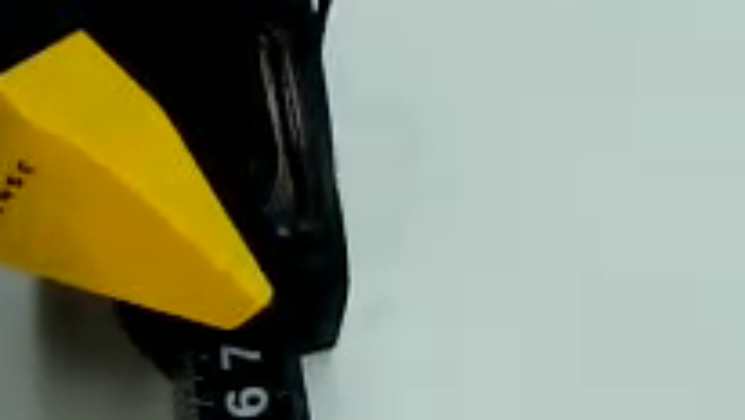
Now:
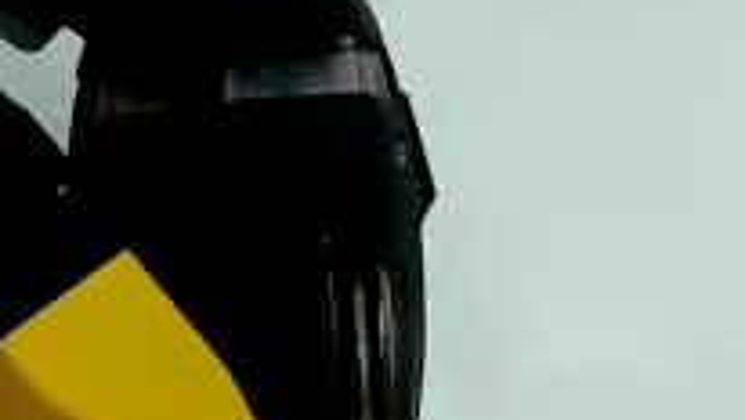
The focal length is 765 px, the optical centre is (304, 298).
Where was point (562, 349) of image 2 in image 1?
[489, 158]
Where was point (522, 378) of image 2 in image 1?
[454, 183]
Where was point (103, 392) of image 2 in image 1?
[72, 121]
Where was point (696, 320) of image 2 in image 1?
[613, 130]
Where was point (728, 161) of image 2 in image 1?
[641, 0]
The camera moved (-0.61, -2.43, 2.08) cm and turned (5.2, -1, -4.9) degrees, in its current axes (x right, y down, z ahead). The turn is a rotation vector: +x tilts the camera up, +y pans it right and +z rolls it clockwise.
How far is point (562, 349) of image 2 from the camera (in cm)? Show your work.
Match in image 1: (489, 158)
Lens distortion: too large to triangulate
Estimated depth ~ 15.8 cm
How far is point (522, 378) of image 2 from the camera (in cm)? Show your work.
Match in image 1: (454, 183)
Lens distortion: small
Corrected for the turn = (454, 183) rotated by (-5.2, 1, 4.9) degrees = (473, 267)
Parallax in y = 267 - 378 = -111 px
Pixels from centre = 267 - 298 = -31 px
Depth = (focal length * move down - pixels from centre * move ahead) / parallax = (765 * (-2.43) - (-31) * 2.08) / (-111) = (-1858.95 - (-64.48)) / (-111) = -1794.47 / (-111) = 16.2 cm
